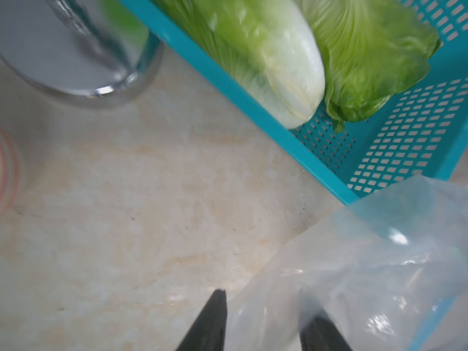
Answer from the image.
The teal basket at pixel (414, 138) lies ahead of the gripper tips, along the gripper axis, by 17.8 cm.
The off-center distance of the teal basket from the gripper centerline is 19.3 cm to the right.
